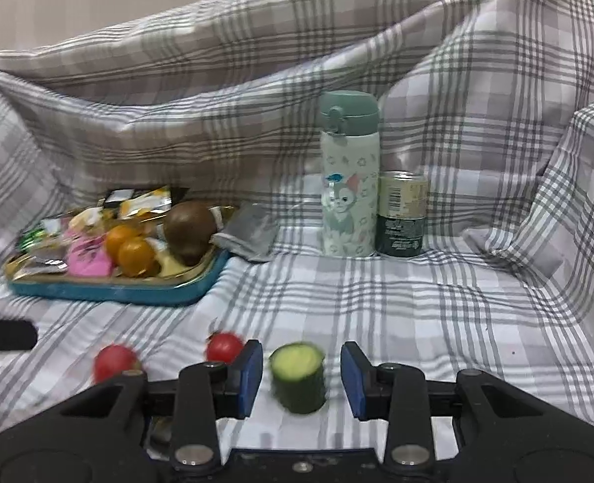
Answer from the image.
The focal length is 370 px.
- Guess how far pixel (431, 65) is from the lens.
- 0.36 metres
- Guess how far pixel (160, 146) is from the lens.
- 0.47 metres
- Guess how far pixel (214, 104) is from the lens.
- 0.42 metres
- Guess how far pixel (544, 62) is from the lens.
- 0.32 metres
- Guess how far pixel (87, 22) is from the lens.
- 0.43 metres
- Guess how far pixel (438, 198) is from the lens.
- 0.42 metres
